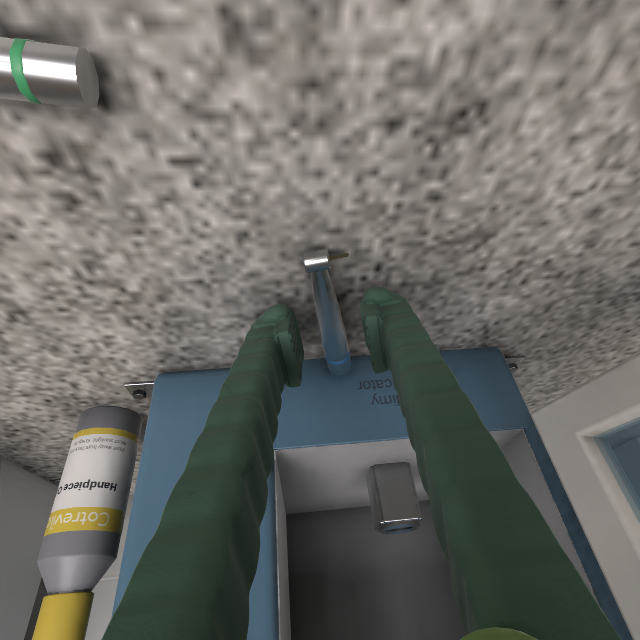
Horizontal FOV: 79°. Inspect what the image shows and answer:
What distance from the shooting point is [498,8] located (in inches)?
5.29

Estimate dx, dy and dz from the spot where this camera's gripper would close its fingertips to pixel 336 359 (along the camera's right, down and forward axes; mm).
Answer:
(5, 22, 41)

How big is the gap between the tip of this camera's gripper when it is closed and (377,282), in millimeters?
43

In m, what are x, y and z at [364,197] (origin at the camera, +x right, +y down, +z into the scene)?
(0.022, -0.061, 0.191)

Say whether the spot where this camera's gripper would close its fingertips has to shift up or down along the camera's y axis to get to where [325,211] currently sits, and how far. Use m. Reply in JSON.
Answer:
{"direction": "up", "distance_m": 0.061}

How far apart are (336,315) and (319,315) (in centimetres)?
1.1

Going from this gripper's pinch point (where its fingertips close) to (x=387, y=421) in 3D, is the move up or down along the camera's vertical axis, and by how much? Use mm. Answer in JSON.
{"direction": "down", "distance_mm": 66}

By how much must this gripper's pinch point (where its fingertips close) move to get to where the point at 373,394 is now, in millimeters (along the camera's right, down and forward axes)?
(33, 49, 54)

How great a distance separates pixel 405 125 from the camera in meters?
0.164

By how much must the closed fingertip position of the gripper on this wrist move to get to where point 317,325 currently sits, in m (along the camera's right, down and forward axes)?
(-0.009, -0.003, 0.038)

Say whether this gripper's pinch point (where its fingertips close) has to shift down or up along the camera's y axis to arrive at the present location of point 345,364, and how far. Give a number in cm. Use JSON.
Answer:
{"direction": "down", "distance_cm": 2.6}

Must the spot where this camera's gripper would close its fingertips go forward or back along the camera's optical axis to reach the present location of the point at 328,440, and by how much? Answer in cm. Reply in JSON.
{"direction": "forward", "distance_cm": 3.1}

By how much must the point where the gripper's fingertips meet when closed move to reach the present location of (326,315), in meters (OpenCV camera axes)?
(-0.003, -0.009, 0.005)

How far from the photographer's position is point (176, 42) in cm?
13.3

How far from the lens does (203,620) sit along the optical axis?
6.8cm

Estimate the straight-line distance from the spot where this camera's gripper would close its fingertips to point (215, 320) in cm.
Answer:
8.0

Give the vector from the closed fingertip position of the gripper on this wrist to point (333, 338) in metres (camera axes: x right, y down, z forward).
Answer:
(0.002, 0.006, 0.022)

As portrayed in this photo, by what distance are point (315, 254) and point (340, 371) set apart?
0.360 ft

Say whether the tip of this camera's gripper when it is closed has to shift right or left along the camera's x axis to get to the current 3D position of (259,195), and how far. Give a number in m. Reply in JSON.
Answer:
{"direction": "left", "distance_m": 0.036}
